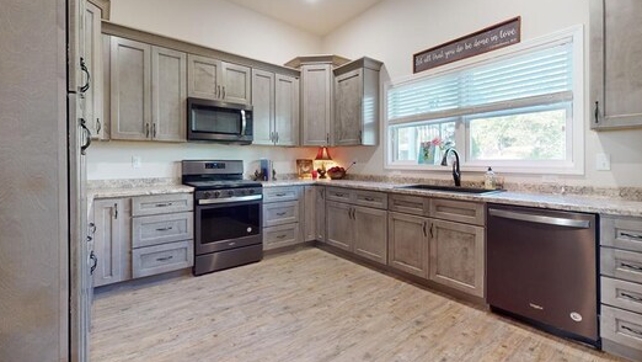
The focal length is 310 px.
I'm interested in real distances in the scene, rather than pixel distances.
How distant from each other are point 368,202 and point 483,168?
47.1 inches

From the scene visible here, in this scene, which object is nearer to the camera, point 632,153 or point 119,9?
point 632,153

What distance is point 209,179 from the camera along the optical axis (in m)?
3.85

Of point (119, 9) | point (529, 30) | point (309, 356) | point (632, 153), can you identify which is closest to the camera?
point (309, 356)

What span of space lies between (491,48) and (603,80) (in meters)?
1.13

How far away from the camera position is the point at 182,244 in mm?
3158

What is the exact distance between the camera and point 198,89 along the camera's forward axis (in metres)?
3.56

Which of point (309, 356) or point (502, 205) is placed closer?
point (309, 356)

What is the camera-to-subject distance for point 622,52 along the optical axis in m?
2.08

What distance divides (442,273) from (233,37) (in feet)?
12.5

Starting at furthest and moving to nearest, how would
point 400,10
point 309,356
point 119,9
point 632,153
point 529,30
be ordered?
point 400,10 > point 119,9 > point 529,30 > point 632,153 > point 309,356

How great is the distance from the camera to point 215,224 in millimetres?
3376

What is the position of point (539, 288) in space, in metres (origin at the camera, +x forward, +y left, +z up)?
(2.15, -1.50, -0.74)

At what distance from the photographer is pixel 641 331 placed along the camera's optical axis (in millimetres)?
1772

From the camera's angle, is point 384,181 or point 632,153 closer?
point 632,153

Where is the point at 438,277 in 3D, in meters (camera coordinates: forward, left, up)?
(2.78, -1.05, -0.87)

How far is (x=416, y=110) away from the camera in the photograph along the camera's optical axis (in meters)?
3.79

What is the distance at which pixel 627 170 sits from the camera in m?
2.28

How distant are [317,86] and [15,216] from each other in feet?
13.1

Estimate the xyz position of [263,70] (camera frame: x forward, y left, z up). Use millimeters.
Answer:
(4111, 741, 1411)

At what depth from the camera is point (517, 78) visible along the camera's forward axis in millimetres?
2907

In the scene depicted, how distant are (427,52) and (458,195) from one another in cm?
186

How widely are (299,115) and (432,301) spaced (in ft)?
9.72
